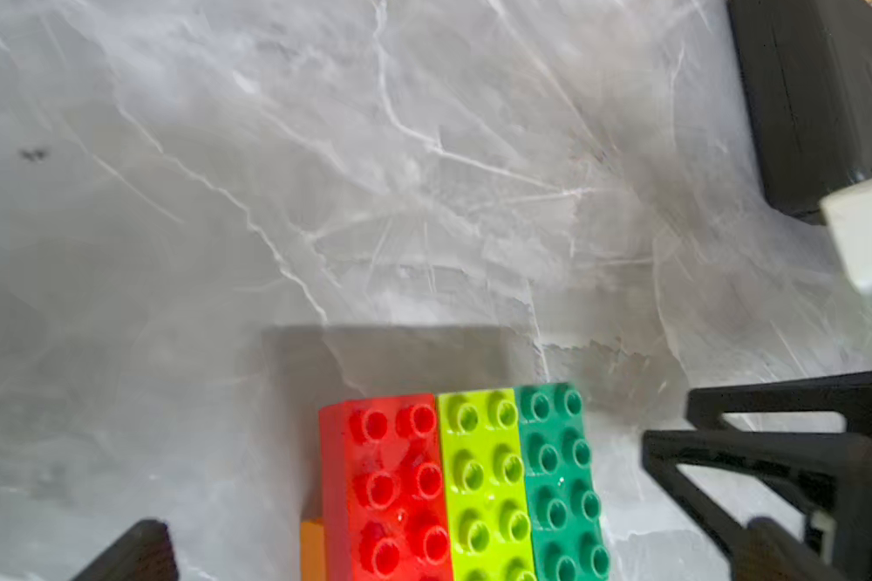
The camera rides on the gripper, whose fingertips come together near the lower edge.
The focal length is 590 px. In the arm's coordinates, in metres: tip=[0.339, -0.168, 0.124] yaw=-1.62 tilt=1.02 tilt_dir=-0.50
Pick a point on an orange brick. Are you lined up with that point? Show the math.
Orange brick: pixel (314, 576)
Where the gripper would land if lowered straight down: (242, 528)
Offset right in the picture: about 0.021 m
Offset up in the picture: about -0.012 m
Picture right, in the arm's axes = (cos(yaw), sin(yaw)) = (cos(-1.62), sin(-1.62)) = (-0.049, -0.999)
Picture up, in the arm's axes = (-sin(yaw), cos(yaw)) = (0.999, -0.049)
Move = offset right * picture right + offset up * picture up = 0.021 * (-0.049, -0.999) + (-0.012) * (0.999, -0.049) = (-0.013, -0.020) m
Target = tip + move = (0.339, -0.168) + (-0.013, -0.020) = (0.326, -0.188) m
Length of the move = sqrt((-0.013)^2 + (-0.020)^2) = 0.024 m
Lined up (within 0.02 m)? 0.024 >= 0.02, so no
